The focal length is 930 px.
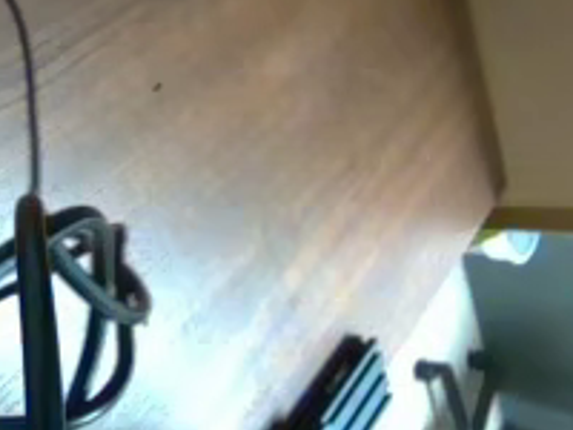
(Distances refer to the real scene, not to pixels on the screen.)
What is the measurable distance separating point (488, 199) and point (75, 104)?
0.595m

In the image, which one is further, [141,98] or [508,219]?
[508,219]

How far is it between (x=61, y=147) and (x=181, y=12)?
0.460 feet

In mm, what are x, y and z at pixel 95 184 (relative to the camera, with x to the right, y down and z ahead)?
(-109, -17, 527)

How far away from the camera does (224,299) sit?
0.633 metres

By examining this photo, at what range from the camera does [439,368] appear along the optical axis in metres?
3.042

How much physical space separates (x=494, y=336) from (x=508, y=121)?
91.28 inches

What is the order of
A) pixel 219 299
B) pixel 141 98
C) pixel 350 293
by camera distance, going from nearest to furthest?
pixel 141 98 → pixel 219 299 → pixel 350 293

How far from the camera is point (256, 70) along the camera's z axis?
2.178 feet

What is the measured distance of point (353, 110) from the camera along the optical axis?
78.0cm

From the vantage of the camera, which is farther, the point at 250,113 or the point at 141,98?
the point at 250,113

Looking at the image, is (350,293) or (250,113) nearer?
(250,113)

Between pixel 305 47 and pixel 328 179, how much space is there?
4.10 inches

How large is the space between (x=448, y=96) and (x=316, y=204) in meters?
0.260

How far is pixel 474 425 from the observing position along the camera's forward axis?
3.221 meters

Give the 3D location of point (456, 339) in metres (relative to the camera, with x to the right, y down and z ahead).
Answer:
(0.511, 0.389, 3.161)

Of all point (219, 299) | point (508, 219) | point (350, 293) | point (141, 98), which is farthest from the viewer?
point (508, 219)

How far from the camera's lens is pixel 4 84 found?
0.466 m

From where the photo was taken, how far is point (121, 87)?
1.782ft

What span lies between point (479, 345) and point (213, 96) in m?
2.792

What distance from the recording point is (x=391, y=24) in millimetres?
837

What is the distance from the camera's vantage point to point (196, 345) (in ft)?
1.995

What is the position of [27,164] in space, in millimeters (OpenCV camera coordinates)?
(-137, -26, 480)
